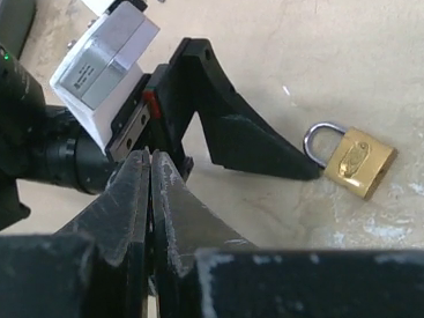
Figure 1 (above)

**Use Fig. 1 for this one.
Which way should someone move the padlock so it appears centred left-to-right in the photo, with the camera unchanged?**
Left.

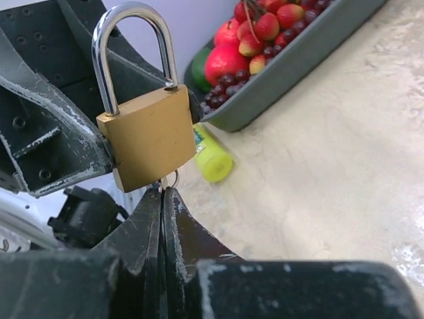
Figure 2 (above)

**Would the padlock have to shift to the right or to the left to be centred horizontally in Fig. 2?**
Right.

